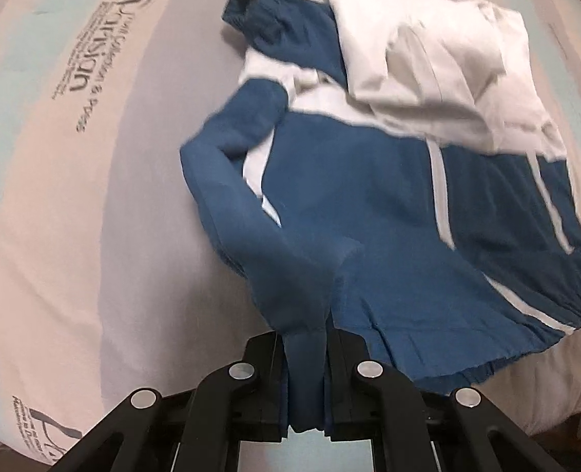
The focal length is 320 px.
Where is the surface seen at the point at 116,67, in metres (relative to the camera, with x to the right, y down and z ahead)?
(-0.212, -0.203, 0.302)

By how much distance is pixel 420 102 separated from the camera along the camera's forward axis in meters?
0.27

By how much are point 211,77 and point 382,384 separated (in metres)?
0.33

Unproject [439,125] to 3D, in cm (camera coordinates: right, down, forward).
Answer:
(15.8, -11.8, 29.7)

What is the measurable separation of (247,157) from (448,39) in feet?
0.80

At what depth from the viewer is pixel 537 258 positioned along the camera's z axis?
0.886 feet

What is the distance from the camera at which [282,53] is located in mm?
283

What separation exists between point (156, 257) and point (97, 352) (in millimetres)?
97

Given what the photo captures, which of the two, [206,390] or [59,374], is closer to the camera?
[206,390]

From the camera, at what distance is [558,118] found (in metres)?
0.38

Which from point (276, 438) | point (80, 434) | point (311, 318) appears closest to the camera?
point (276, 438)

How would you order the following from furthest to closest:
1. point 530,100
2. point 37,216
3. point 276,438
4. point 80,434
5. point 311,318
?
1. point 530,100
2. point 37,216
3. point 80,434
4. point 311,318
5. point 276,438

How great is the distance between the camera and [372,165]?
0.27 metres

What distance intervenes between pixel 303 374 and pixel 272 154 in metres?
0.21

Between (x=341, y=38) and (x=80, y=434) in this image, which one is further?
(x=341, y=38)

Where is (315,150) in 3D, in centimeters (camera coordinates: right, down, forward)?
(2.2, -7.5, 27.2)

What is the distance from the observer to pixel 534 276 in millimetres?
261

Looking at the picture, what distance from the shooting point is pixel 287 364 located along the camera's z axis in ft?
0.29

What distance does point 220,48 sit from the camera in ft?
1.05

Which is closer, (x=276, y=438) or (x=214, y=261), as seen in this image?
(x=276, y=438)

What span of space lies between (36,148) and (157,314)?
0.25 metres

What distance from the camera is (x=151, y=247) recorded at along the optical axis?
0.25 meters

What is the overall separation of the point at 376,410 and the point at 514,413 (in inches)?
13.86
